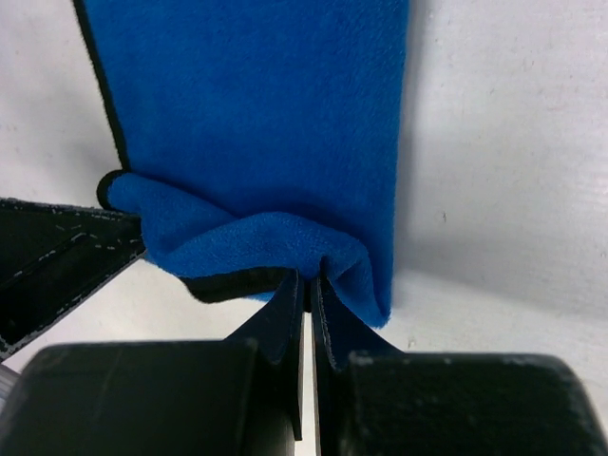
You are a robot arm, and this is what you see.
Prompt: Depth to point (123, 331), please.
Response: 300 millimetres.

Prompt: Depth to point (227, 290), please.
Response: 168 millimetres.

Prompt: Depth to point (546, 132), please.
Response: 113 millimetres.

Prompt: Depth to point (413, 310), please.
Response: 165 millimetres.

